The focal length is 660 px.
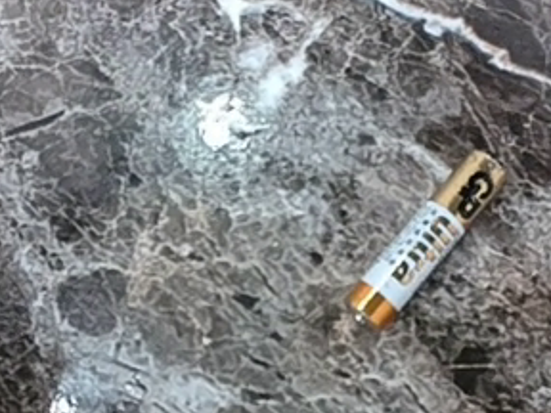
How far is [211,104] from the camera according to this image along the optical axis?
0.15 meters

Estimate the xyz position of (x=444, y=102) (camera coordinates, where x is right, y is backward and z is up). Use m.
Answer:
(0.038, -0.145, 0.024)

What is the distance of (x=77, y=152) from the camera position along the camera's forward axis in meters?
0.15

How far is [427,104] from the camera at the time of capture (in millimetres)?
145

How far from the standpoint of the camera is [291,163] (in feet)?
0.48

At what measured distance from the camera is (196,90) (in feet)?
0.51

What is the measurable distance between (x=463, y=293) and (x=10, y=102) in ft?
0.40

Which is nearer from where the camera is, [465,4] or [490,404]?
[490,404]

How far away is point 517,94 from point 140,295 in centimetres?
9.7

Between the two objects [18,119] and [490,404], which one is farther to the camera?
[18,119]

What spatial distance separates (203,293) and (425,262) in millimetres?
48

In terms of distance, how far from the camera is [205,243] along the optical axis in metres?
0.14

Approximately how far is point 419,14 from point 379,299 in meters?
0.07

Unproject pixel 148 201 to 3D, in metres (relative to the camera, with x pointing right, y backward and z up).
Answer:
(-0.029, -0.148, 0.001)

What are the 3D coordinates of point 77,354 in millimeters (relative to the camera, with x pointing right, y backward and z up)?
(-45, -140, -33)

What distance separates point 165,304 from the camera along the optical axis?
141mm

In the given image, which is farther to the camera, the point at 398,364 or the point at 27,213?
the point at 27,213

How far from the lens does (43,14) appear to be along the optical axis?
16.8 centimetres

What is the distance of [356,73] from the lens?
15.0cm

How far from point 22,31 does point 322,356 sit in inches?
4.62

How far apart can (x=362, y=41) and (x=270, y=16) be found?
0.02 m
